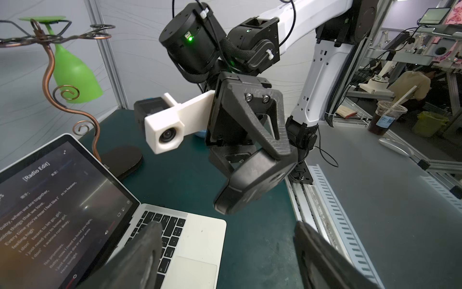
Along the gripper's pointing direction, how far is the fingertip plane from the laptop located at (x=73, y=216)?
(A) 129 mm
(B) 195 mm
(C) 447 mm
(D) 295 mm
A
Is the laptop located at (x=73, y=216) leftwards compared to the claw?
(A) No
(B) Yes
B
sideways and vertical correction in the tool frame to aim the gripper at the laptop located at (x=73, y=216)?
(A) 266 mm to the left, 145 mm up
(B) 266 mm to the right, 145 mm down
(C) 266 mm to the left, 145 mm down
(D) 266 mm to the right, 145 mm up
C
